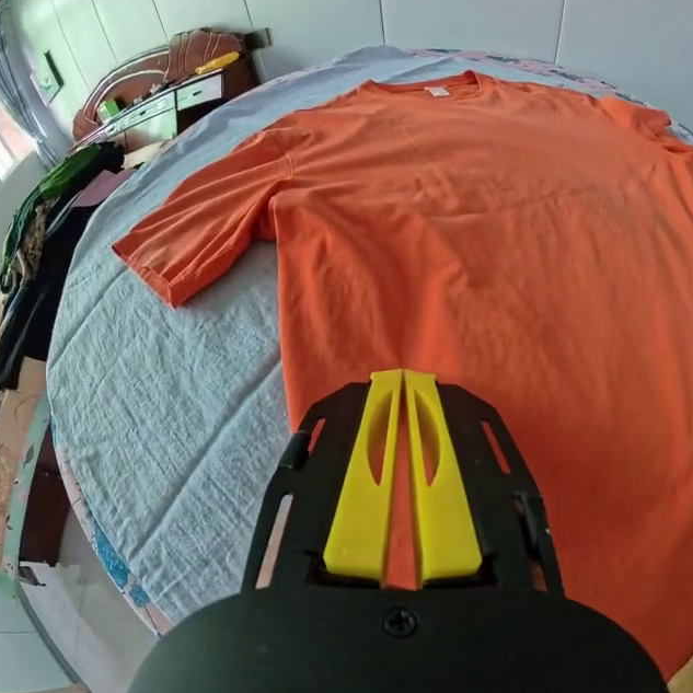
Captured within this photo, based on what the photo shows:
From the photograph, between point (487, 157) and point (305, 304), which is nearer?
point (305, 304)

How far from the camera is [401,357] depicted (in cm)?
18.8

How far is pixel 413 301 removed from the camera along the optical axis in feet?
0.68

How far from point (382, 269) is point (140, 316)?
24.6 centimetres

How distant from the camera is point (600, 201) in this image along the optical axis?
0.23 metres

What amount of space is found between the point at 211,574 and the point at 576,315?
0.980 feet

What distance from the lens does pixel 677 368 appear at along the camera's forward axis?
13.8cm

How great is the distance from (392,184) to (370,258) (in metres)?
0.11

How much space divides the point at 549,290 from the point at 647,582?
0.687ft

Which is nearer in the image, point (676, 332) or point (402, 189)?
point (676, 332)

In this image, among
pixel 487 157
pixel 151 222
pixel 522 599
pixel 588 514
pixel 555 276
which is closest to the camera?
pixel 522 599

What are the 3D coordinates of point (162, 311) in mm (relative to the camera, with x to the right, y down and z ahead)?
(-180, -37, 277)

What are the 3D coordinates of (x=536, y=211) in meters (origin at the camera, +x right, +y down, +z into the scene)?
(0.169, -0.130, 0.236)

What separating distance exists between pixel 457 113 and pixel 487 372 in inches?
16.35

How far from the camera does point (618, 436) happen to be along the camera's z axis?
133 millimetres

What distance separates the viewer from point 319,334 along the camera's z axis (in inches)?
8.15

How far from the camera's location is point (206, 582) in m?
0.15

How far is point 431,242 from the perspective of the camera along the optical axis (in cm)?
22.3

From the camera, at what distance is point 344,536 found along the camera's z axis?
62mm

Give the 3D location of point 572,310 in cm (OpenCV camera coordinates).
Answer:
(15.8, -3.0, 18.1)

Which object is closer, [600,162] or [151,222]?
[600,162]

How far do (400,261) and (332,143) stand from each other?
245mm

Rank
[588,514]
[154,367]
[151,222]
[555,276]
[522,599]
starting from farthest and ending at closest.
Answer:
[151,222] → [154,367] → [555,276] → [588,514] → [522,599]
